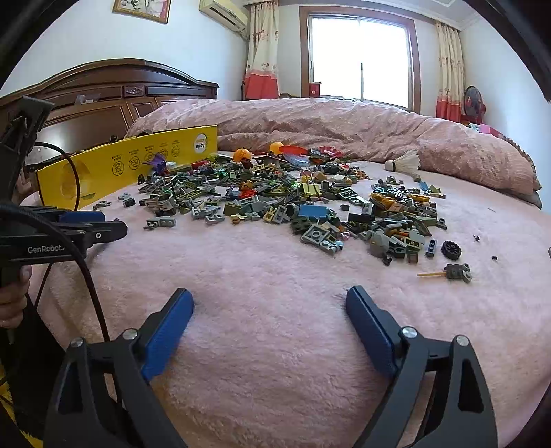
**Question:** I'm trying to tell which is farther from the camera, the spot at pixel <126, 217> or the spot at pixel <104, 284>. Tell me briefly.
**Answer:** My answer is the spot at pixel <126, 217>.

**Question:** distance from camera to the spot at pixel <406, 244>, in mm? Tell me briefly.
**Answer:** It's about 139mm away.

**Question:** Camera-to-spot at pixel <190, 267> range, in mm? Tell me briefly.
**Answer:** The spot at pixel <190, 267> sits about 132mm away.

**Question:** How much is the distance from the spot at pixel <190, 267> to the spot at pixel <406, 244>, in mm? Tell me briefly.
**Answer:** Just about 159mm.

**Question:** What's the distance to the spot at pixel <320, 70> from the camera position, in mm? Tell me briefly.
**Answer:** The depth is 2166mm.

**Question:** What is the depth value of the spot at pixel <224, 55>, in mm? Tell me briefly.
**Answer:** About 1749mm.

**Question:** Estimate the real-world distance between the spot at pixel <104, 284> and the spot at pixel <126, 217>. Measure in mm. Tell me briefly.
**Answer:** Approximately 112mm.

